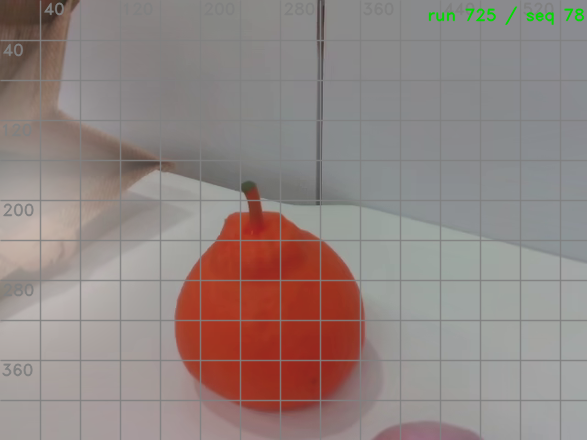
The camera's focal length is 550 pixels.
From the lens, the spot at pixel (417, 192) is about 446 millimeters away.
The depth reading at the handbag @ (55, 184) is 465 millimeters.
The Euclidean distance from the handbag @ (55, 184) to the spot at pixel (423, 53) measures 311 millimeters.
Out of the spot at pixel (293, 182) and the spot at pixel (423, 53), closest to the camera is the spot at pixel (423, 53).
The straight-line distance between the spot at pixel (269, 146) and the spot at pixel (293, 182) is 40 millimeters.
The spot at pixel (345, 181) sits 480 millimeters from the camera.
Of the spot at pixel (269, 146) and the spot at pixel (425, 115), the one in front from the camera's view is the spot at pixel (425, 115).
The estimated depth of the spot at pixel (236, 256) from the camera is 261 millimeters.
